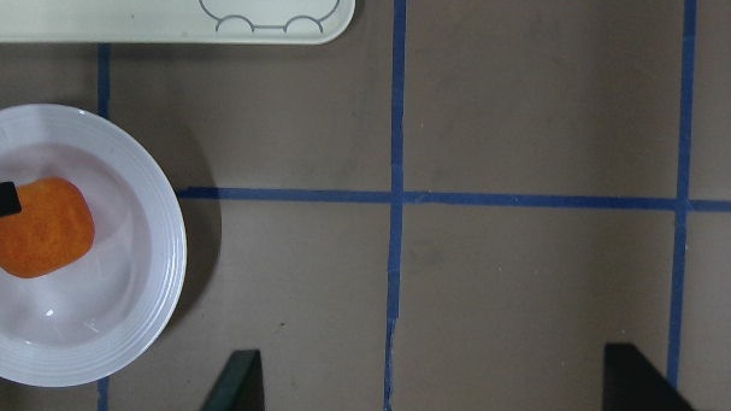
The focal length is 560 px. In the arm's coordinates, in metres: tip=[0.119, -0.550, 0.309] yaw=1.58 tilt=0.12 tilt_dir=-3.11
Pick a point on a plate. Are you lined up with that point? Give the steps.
Plate: pixel (78, 322)
Going straight down, the gripper lands at: (405, 229)
Offset right in the picture ≈ -0.271 m
Offset up in the picture ≈ -0.069 m
Picture right, in the arm's axes = (cos(yaw), sin(yaw)) = (cos(1.58), sin(1.58)) = (-0.009, 1.000)
Picture up, in the arm's axes = (-sin(yaw), cos(yaw)) = (-1.000, -0.009)
Move = offset right × picture right + offset up × picture up = -0.271 × (-0.009, 1.000) + (-0.069) × (-1.000, -0.009) = (0.071, -0.270) m
Target = tip + move = (0.119, -0.550) + (0.071, -0.270) = (0.190, -0.820) m
Distance to move = √(0.071² + (-0.270)²) = 0.279 m
Lined up (within 0.02 m)? 0.279 ≥ 0.02, so no
